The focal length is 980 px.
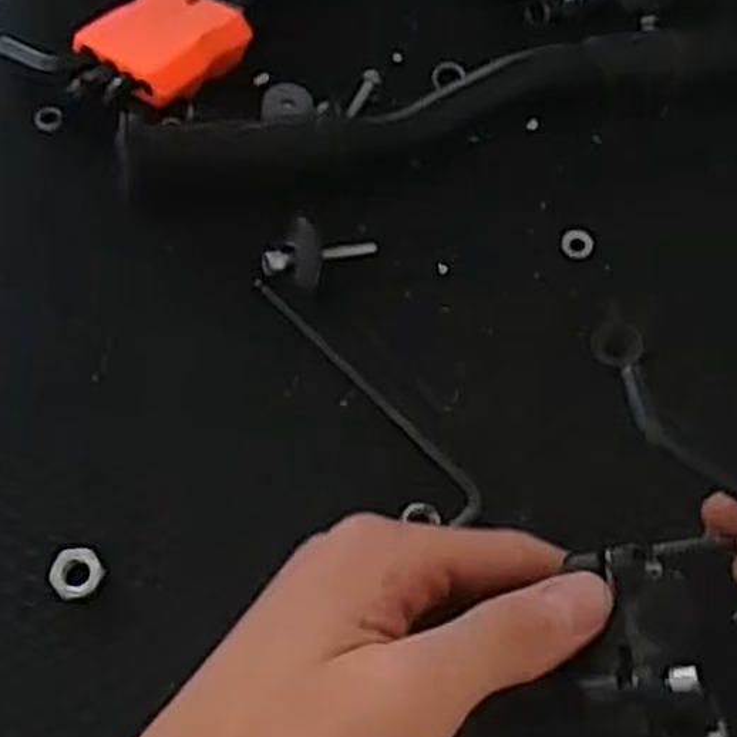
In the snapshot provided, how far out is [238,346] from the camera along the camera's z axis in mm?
365

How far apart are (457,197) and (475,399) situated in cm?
8.8

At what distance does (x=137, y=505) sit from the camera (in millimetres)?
338

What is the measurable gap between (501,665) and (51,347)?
0.219 metres

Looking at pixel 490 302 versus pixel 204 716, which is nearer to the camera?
pixel 204 716

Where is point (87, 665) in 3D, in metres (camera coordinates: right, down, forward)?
(-0.092, 0.098, 0.315)

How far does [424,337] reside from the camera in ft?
1.209

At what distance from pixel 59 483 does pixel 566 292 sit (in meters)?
0.199

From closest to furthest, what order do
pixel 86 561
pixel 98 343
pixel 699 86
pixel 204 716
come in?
pixel 204 716, pixel 86 561, pixel 98 343, pixel 699 86

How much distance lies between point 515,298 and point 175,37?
0.166 m

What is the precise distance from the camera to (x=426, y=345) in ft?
1.205

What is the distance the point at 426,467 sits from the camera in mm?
350

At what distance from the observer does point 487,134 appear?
406 millimetres

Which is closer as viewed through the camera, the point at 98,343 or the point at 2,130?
the point at 98,343

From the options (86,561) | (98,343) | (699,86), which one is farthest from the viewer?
(699,86)

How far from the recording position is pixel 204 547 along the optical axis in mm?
334

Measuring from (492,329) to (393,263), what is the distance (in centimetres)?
4.6

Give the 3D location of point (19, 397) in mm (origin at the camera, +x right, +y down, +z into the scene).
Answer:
(-127, 11, 353)

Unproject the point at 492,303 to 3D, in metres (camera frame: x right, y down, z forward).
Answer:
(0.047, -0.024, 0.375)

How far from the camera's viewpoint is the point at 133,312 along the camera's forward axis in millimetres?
368

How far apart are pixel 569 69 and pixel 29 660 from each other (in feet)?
1.003

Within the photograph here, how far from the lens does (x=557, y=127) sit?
407 millimetres

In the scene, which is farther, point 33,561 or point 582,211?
point 582,211
